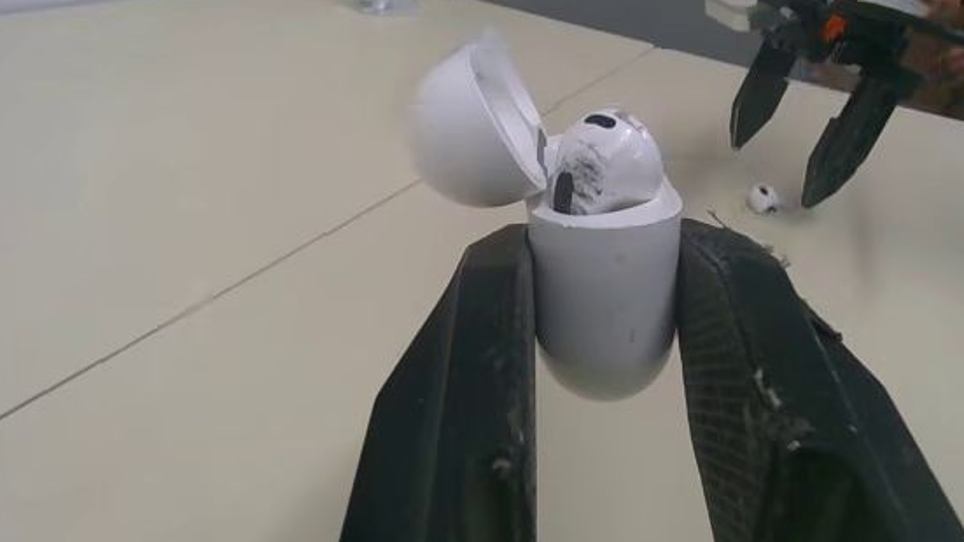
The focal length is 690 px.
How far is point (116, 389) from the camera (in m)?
0.229
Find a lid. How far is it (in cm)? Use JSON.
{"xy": [476, 137], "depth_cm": 8.5}
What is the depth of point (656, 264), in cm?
8.4
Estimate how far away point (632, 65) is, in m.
0.666
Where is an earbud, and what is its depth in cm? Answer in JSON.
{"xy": [609, 170], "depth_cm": 8.3}
